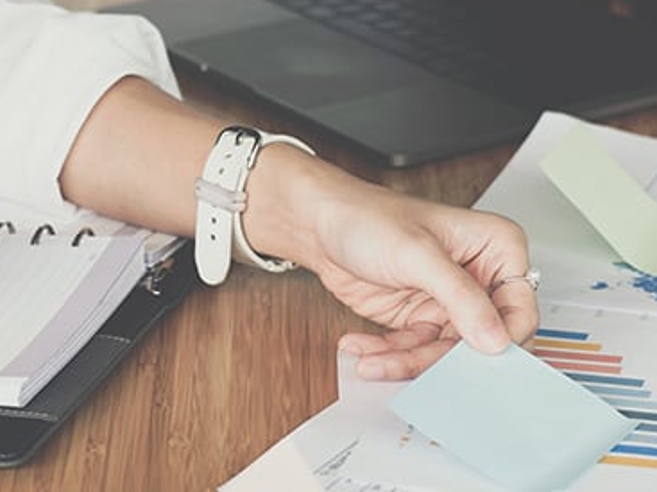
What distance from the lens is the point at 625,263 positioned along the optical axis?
3.49 feet

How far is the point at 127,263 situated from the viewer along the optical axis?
1011 millimetres

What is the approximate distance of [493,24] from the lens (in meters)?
1.41

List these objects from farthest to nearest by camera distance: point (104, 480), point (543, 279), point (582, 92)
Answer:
point (582, 92), point (543, 279), point (104, 480)

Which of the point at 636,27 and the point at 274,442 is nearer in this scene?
the point at 274,442

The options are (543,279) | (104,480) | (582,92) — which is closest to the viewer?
(104,480)

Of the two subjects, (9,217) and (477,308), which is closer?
(477,308)

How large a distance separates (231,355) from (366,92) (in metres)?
0.36

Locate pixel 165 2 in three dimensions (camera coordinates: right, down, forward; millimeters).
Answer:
(-134, -201, 1499)

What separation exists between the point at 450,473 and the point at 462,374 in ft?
0.22

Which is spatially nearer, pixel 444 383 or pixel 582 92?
pixel 444 383

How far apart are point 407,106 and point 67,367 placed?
42cm

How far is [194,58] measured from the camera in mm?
1374

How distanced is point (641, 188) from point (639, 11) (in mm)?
332

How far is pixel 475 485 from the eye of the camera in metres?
0.83

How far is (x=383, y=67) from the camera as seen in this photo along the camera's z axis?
1.34 metres

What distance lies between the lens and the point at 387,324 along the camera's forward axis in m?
1.00

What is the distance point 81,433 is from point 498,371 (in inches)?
8.1

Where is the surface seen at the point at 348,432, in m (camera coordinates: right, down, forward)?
(0.01, 0.09, 0.88)

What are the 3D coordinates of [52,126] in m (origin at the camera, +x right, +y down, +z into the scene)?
(-0.17, -0.08, 1.13)

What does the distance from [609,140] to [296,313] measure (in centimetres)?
31

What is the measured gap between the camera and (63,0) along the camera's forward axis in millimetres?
1590

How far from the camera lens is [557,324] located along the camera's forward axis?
0.99m
